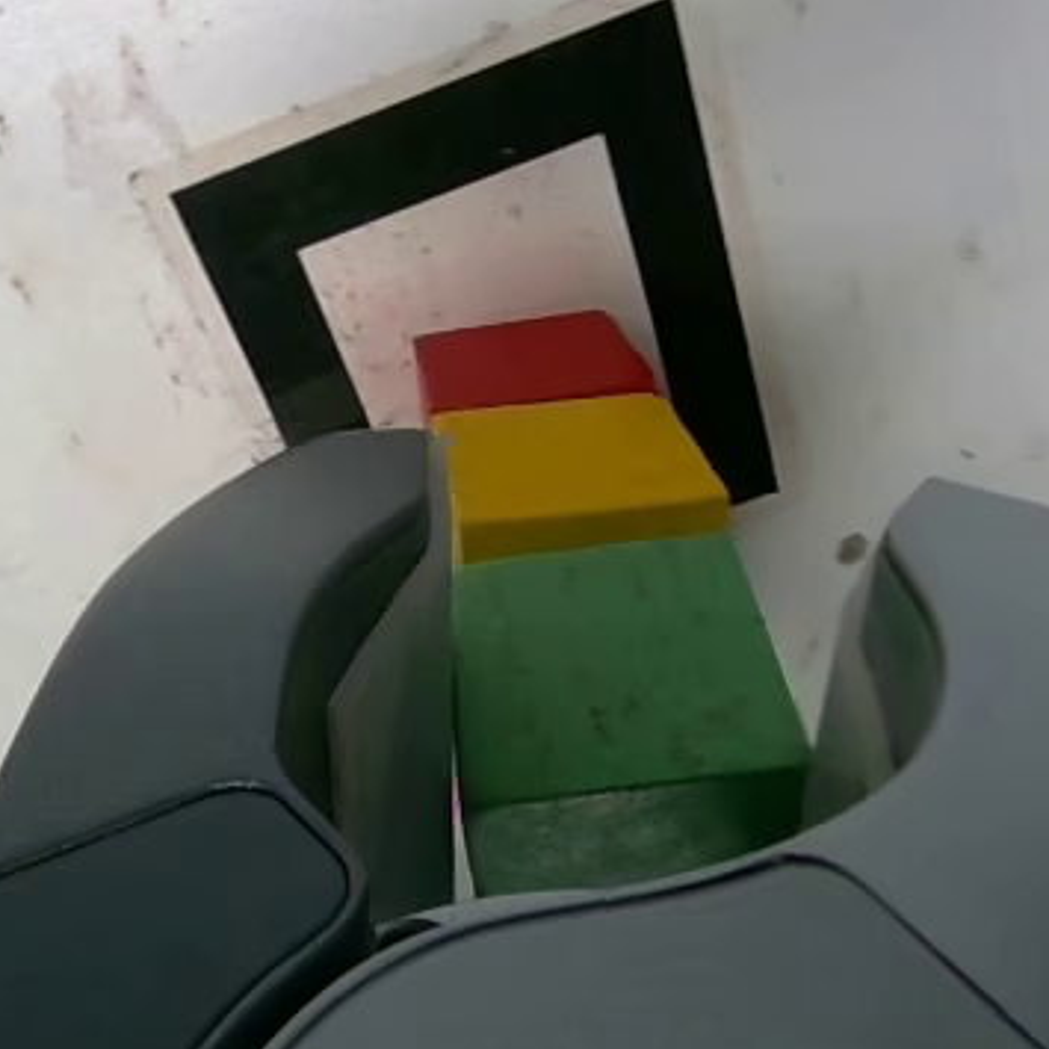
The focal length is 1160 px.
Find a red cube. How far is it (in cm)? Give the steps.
Location: (577, 353)
Edges: (417, 375), (634, 350)
Span in pixels = √((634 − 417)² + (375 − 350)²) = 218 px
Physical span ≈ 4.0 cm
Distance from the camera = focal length × physical span ÷ span in pixels = 1160 × 4.0 ÷ 218 = 21.3 cm
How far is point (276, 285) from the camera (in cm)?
22.4
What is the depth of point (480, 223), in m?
0.221
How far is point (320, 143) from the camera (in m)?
0.211
